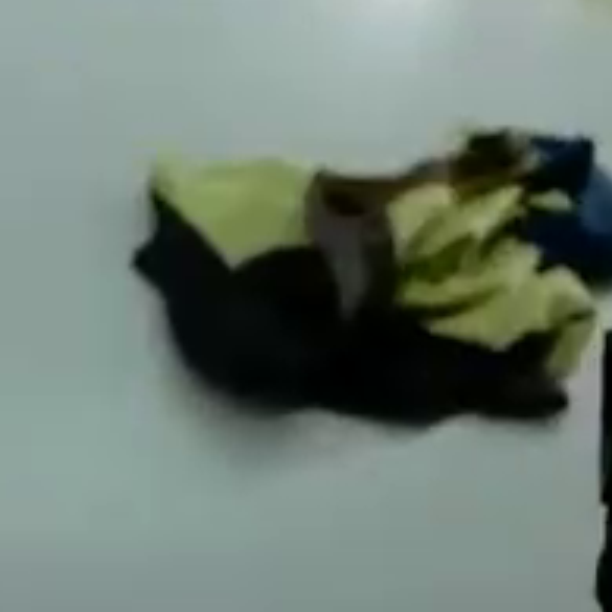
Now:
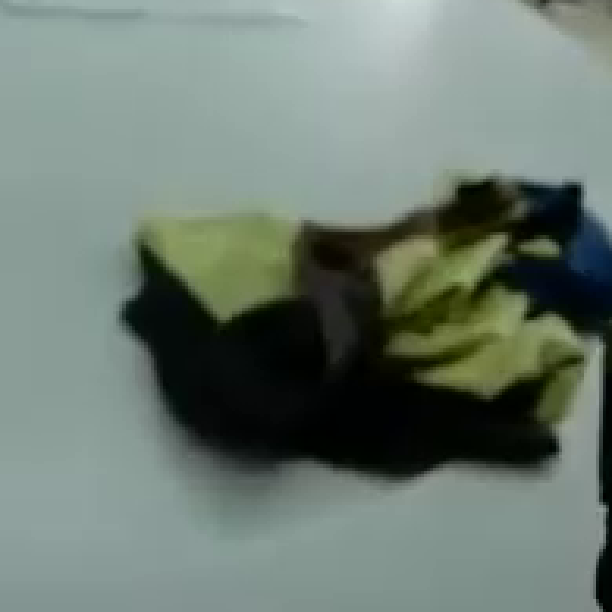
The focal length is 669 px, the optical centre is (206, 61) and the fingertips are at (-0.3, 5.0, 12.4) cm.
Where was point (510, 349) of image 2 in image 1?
[520, 302]
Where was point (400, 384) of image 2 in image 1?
[410, 333]
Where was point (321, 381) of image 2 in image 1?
[332, 328]
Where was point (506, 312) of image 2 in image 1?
[517, 264]
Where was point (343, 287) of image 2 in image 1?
[356, 234]
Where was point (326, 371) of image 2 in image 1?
[337, 318]
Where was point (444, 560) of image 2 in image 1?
[452, 514]
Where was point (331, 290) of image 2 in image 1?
[343, 237]
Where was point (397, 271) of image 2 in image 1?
[409, 219]
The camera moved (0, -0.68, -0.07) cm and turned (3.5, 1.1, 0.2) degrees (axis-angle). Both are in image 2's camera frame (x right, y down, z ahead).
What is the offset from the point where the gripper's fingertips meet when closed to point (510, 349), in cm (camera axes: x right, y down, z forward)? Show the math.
Same point in image 1: (520, 302)
Lens distortion: too large to triangulate
Depth ≈ 26.3 cm
Right of the camera ≈ 13.9 cm
Down from the camera ≈ 13.3 cm
From the fingertips = (right, down, depth) - fingertips = (13.9, 13.3, 26.3) - (-0.3, 5.0, 12.4) = (14.2, 8.3, 13.9) cm
Between the fingers? no
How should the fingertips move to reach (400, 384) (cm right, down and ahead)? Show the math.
Same point in image 1: (410, 333)
Lens distortion: too large to triangulate
Depth ≈ 25.4 cm
Right of the camera ≈ 8.3 cm
Down from the camera ≈ 13.9 cm
From the fingertips = (right, down, depth) - fingertips = (8.3, 13.9, 25.4) - (-0.3, 5.0, 12.4) = (8.6, 8.9, 13.0) cm
Between the fingers? no
